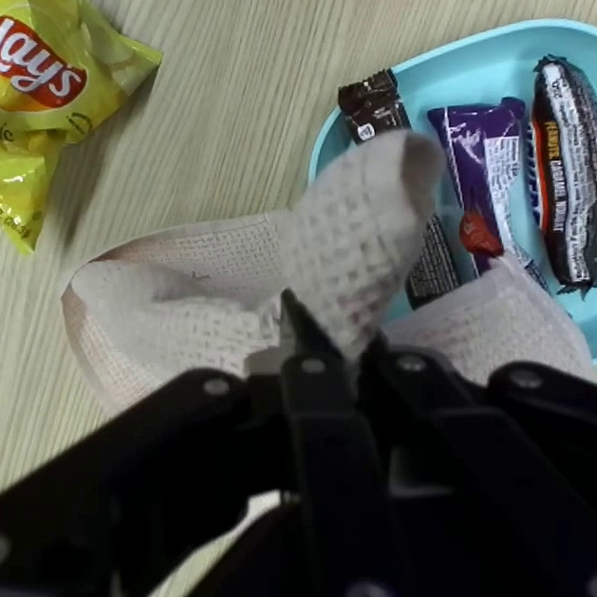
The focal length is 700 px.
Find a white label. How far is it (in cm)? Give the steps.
Position in the image: (576, 184)
Endpoints: (560, 68), (588, 278)
Span in pixels = √((588 − 560)² + (278 − 68)²) = 212 px
True span ≈ 11.1 cm
Distance = focal length × true span / span in pixels = 700 × 11.1 / 212 = 36.7 cm
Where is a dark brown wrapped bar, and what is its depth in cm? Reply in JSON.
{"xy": [377, 103], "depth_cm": 37.0}
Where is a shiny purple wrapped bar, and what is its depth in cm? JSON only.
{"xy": [461, 141], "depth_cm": 37.4}
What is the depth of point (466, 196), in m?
0.38
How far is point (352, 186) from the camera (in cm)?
15.8
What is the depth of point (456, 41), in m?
0.37
